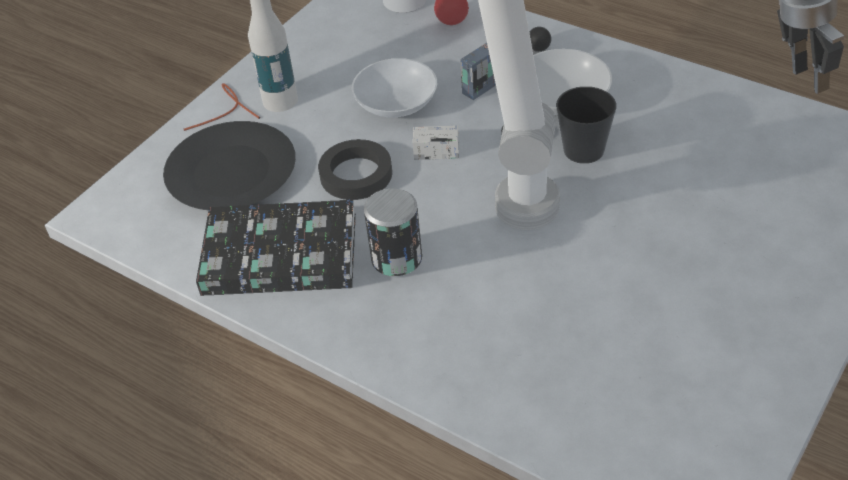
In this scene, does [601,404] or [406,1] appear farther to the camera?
[406,1]

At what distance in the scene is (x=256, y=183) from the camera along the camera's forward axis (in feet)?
5.629

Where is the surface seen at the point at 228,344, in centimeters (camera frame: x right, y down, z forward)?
(-40.7, 21.8, 229.5)

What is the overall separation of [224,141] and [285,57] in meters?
0.168

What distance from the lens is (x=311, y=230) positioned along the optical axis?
5.244 ft

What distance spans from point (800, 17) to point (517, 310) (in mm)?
522

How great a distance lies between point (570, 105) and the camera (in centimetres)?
170.2

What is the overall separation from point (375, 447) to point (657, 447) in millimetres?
853

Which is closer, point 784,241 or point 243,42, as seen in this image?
point 784,241

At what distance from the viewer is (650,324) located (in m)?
1.477

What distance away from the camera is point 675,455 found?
1.335 meters

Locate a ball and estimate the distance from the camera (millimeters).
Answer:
[540,38], 1875 millimeters

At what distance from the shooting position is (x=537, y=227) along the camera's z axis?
1606 millimetres

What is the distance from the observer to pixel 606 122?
1639 mm

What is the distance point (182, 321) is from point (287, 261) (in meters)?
0.863

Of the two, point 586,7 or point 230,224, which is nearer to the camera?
point 230,224

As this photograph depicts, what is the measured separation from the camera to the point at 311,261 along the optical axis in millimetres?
1556

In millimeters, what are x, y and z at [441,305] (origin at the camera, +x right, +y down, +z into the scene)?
(24, 91, 1524)
